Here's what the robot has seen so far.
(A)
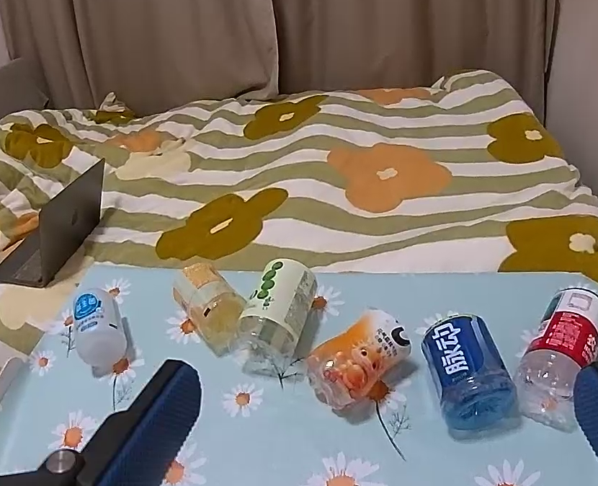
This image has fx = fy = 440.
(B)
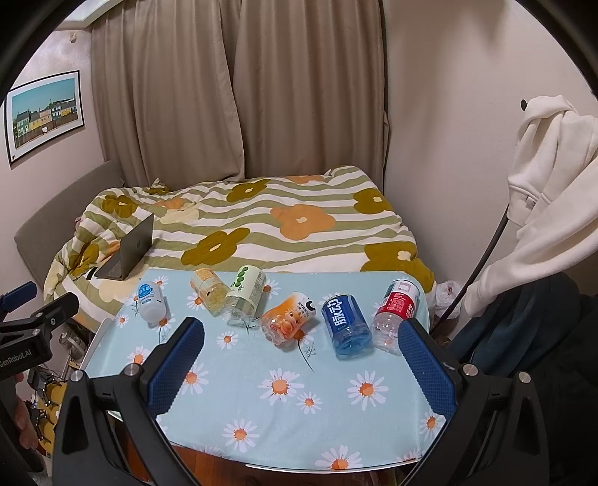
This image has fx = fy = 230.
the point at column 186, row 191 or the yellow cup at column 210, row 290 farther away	the point at column 186, row 191
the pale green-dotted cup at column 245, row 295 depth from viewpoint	39.8 cm
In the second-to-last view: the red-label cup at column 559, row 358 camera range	31.2 cm
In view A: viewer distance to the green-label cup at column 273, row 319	41.1 cm
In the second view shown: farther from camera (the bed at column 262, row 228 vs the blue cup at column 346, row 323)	the bed
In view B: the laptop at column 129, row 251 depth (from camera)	78.8 cm
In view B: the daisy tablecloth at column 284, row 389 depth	31.4 cm
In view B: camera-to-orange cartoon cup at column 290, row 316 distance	36.3 cm
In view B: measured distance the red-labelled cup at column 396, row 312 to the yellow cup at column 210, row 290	33.7 cm
